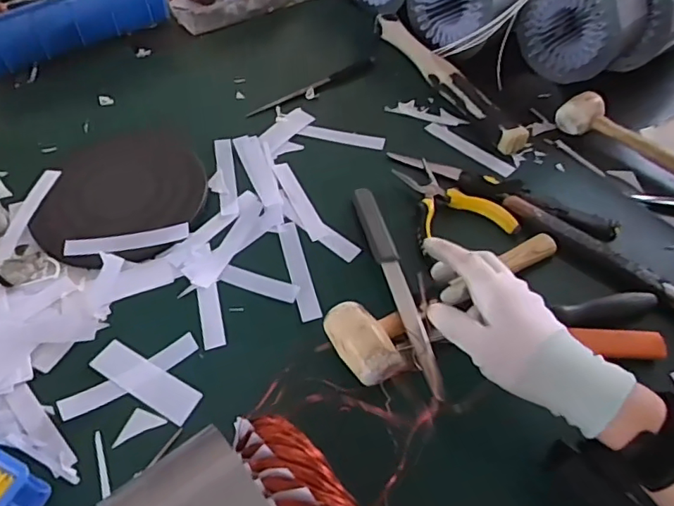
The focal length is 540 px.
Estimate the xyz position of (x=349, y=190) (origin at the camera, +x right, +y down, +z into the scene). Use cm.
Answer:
(1.5, -7.4, 65.1)

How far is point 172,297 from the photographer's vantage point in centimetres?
56.1

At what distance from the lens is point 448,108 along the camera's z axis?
782 mm

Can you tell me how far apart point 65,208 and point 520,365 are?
51.8 centimetres

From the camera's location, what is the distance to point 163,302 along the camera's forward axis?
21.94 inches

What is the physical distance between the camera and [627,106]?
95.3cm

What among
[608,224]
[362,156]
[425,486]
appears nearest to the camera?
[425,486]

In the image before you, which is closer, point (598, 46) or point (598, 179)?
point (598, 179)

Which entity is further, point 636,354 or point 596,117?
point 596,117

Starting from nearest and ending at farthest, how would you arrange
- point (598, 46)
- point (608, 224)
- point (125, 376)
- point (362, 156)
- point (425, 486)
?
point (125, 376)
point (425, 486)
point (608, 224)
point (362, 156)
point (598, 46)

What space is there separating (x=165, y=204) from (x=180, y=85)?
0.831 ft

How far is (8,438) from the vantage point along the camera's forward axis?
47.4 centimetres

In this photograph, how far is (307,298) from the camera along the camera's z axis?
0.564m

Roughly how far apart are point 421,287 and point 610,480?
0.226m

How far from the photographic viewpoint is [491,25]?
0.787m

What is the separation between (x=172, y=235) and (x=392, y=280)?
24.0 cm

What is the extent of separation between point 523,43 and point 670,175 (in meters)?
0.309

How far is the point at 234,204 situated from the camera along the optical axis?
644 millimetres

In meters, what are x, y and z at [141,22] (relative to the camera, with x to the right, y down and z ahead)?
(-0.310, -0.365, 0.862)

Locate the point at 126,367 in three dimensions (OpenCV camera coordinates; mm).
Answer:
(-198, 108, 513)

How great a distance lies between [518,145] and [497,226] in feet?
0.514

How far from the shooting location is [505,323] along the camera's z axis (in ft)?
1.306
